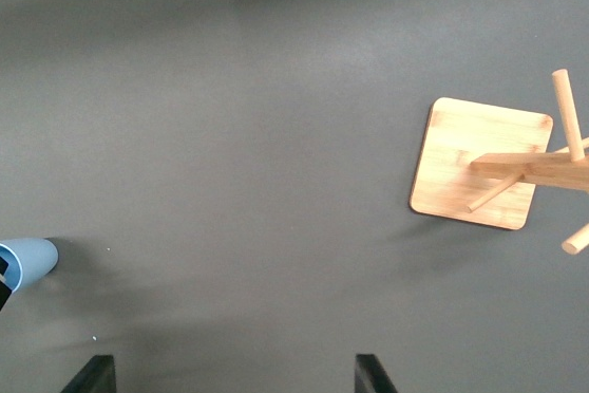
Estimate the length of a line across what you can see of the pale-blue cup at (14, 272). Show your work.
Actual span ≈ 7.3 cm
Opposite edges: (14, 239), (14, 291)
Apparent span = 291 - 239 = 52 px
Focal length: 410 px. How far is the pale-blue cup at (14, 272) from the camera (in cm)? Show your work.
Depth = focal length * actual span / apparent span = 410 * 7.3 / 52 = 57.6 cm
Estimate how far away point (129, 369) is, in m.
0.680
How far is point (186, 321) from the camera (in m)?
0.656
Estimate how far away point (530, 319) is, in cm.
59.7
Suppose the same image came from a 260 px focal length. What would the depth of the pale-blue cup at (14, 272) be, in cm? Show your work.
Depth = focal length * actual span / apparent span = 260 * 7.3 / 52 = 36.5 cm
